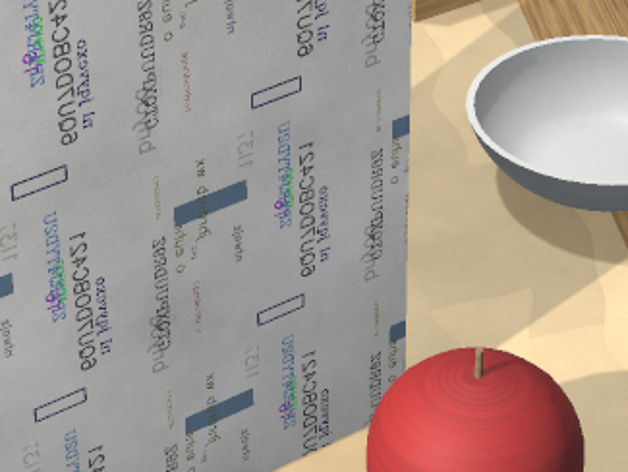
what depth is the bowl near (603, 120) at
Answer in meters. A rough figure will do. Leave out the unit. Answer: 0.97
What is the distance between pixel (89, 250) and the bowl near (603, 120), measured point to point, in meters? A rough figure will do. Leave out the unit. Answer: 0.32
pixel (447, 314) or pixel (308, 97) nearer to camera Answer: pixel (308, 97)
distance camera pixel (89, 250)
Answer in meters. A rough figure will do. Leave out the unit. Answer: 0.71
Which is the closer of the two, pixel (482, 291) or pixel (445, 370)? Answer: pixel (445, 370)
camera to pixel (379, 298) distance pls
Answer in meters. A rough figure will do. Leave out the unit. Answer: 0.80
Pixel (375, 24): more than 0.6 m from the lens or not? Answer: yes
Could you work out the distance between pixel (445, 370) and pixel (375, 24), in meters? A rough figure will do. Leave out the unit. Answer: 0.11
